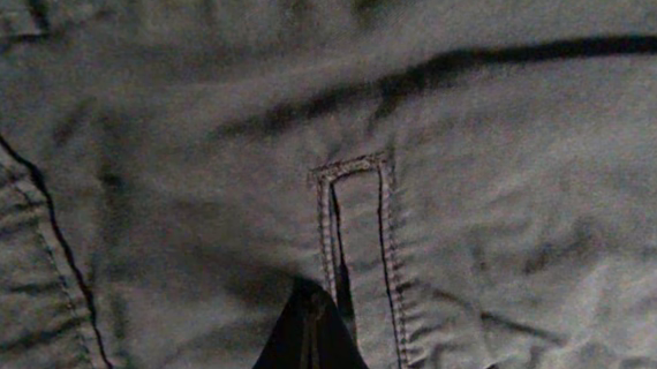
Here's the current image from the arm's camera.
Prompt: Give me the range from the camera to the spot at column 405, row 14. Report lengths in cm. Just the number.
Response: 8.5

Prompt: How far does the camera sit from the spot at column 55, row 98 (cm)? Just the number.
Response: 7.7

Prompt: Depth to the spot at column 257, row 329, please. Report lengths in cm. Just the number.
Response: 10.1

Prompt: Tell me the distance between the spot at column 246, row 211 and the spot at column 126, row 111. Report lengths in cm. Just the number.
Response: 3.6

